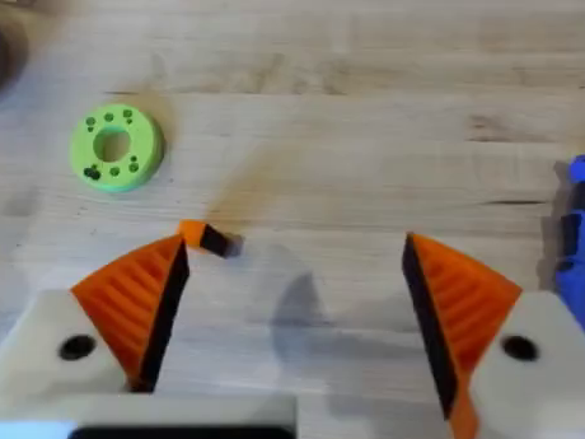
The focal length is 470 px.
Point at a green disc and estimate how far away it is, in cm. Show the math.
Location: (116, 176)
Endpoints: (80, 124), (153, 173)
Size in the image = √((153 − 80)² + (173 − 124)²) = 88 px
True size ≈ 9.0 cm
Distance = focal length × true size ÷ size in the image = 470 × 9.0 ÷ 88 = 48.1 cm
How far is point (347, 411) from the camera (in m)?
0.405
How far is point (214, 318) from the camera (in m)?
0.431
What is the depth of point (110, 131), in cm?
46.4
